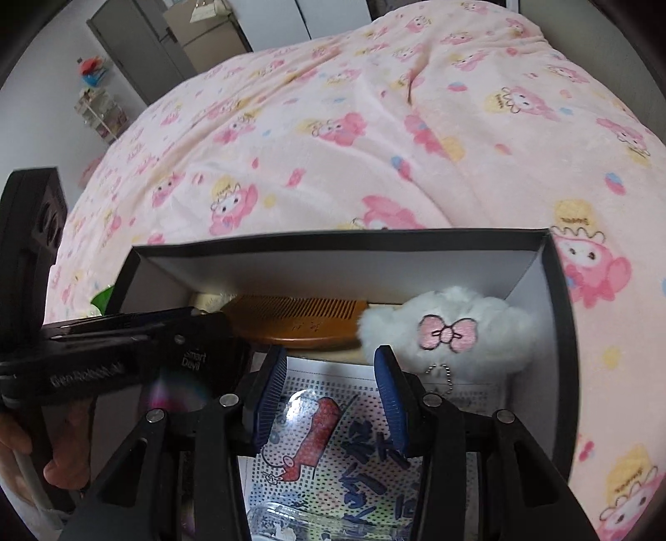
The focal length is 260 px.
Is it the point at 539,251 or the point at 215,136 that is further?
the point at 215,136

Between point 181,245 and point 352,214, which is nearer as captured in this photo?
point 181,245

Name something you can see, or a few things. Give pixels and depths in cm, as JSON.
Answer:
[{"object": "orange-brown comb", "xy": [299, 316], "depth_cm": 18.0}, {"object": "white fluffy pompom", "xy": [449, 328], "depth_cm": 12.9}, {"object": "dark-rimmed box", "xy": [333, 239], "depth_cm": 12.6}, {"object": "cartoon-printed packet", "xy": [333, 420], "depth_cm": 14.0}]

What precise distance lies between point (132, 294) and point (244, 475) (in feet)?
0.575

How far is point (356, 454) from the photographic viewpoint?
0.128 m

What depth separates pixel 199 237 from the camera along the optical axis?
0.284 meters

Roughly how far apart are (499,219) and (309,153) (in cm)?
23.0

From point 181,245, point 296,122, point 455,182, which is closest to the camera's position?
point 181,245

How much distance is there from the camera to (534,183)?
0.167 metres

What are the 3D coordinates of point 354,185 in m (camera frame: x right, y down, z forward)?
(0.024, -0.099, 0.244)

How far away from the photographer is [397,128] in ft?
0.832

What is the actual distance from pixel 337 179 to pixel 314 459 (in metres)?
0.250

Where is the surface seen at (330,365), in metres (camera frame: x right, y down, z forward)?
(0.000, 0.051, 0.157)

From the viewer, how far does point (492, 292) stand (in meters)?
0.139

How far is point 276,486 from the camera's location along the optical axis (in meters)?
0.127

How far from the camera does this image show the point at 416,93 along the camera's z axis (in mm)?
275

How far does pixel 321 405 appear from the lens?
145 mm

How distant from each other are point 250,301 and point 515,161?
0.285 meters
